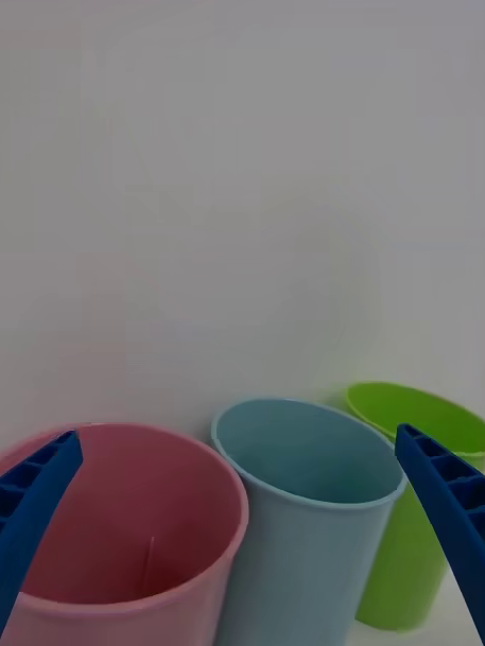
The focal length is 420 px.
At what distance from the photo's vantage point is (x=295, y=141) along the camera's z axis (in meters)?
0.38

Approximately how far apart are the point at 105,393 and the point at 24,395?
61 mm

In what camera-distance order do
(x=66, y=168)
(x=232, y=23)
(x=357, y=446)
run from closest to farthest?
1. (x=66, y=168)
2. (x=232, y=23)
3. (x=357, y=446)

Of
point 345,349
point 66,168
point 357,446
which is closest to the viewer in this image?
point 66,168

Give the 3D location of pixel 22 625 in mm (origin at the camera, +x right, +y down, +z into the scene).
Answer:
(-99, 137, 187)

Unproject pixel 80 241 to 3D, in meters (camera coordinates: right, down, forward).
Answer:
(-0.118, -0.059, 0.301)

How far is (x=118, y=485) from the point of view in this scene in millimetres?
335

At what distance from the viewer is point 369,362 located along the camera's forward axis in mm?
538

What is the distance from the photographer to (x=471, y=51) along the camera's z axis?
1.561ft

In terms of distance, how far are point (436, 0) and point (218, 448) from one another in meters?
0.50

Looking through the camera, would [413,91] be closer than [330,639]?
No

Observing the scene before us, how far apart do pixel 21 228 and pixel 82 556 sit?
0.26 metres

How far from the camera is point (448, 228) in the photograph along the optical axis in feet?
1.80

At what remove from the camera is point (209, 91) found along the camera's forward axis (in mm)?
324

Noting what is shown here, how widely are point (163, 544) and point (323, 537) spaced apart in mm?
136

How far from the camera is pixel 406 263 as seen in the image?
520mm

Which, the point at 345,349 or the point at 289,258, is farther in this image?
the point at 345,349

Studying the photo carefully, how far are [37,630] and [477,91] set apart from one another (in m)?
0.64

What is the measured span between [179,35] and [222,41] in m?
0.04

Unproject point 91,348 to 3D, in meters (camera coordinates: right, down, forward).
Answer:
(-0.119, 0.020, 0.329)

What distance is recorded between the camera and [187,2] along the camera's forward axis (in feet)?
0.98

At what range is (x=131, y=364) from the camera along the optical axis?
35.1 cm

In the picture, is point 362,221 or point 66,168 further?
point 362,221
